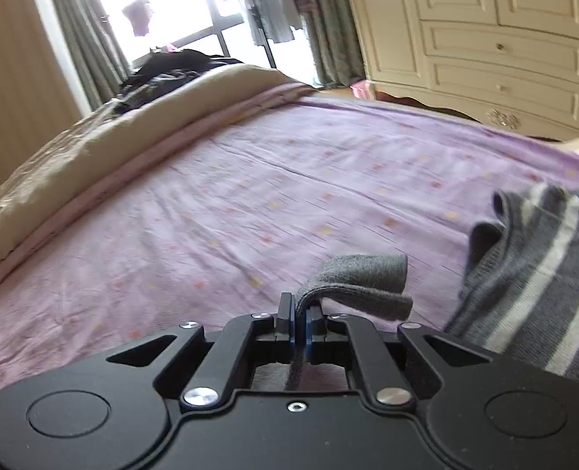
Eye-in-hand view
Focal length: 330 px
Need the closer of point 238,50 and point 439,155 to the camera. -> Point 439,155 is the nearer one.
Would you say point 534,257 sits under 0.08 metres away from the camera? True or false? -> False.
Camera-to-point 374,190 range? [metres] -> Close to 0.32 metres.
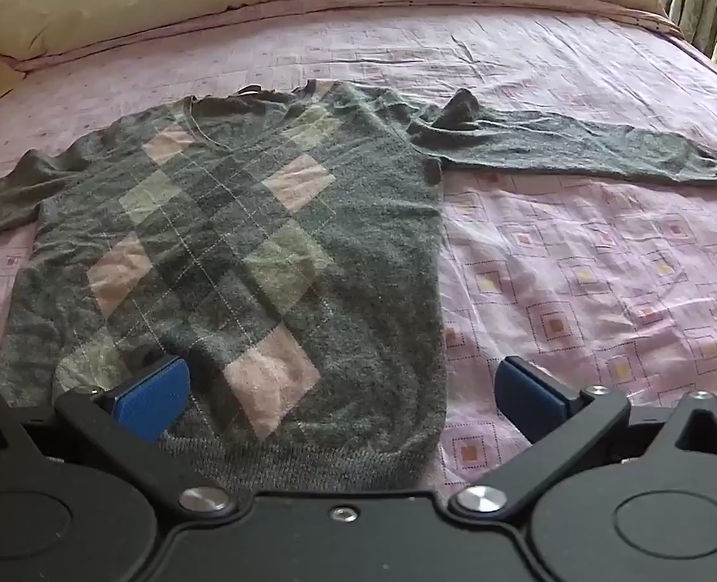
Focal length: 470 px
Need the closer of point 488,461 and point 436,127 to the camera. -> Point 488,461 is the nearer one.
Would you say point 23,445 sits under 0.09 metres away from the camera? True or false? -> True.
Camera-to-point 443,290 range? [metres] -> Close to 0.34 metres.
